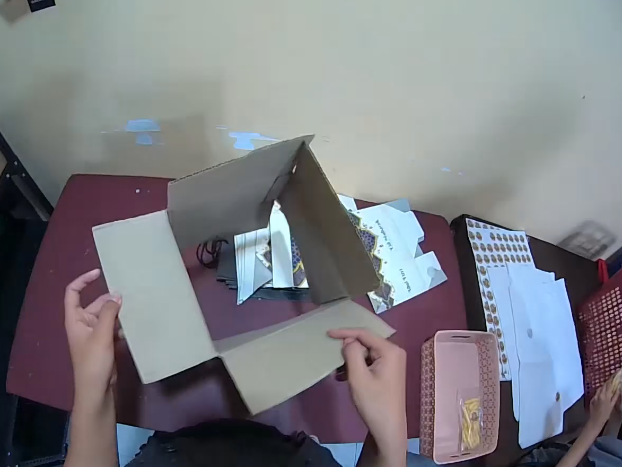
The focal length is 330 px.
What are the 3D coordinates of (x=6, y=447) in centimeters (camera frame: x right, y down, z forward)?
(-88.3, 63.6, 47.8)

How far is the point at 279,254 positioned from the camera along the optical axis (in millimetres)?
749

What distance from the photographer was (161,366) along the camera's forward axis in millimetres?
300

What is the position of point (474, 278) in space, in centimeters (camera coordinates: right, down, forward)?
(50.4, 11.9, 89.5)

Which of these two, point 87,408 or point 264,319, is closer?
point 87,408

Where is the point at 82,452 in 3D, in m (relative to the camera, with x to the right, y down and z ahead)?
(-0.247, 0.247, 0.235)

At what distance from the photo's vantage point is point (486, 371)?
2.451 ft

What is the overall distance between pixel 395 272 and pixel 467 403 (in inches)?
16.28

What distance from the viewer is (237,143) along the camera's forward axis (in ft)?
2.320

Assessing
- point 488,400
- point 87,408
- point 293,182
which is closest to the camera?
point 87,408

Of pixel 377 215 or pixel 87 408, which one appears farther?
pixel 377 215

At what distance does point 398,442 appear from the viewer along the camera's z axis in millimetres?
302

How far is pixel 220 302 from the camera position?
738mm

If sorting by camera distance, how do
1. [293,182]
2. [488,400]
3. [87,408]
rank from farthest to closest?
[488,400]
[293,182]
[87,408]

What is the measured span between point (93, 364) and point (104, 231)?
159mm

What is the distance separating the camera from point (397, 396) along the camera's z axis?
30.8 centimetres

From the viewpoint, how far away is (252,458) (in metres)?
0.284

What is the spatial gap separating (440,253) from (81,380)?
3.037 ft

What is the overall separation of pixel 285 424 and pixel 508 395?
63.4cm

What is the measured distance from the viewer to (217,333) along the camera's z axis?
738 millimetres

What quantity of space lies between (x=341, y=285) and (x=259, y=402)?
207 mm

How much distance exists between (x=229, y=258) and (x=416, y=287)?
50.1 centimetres
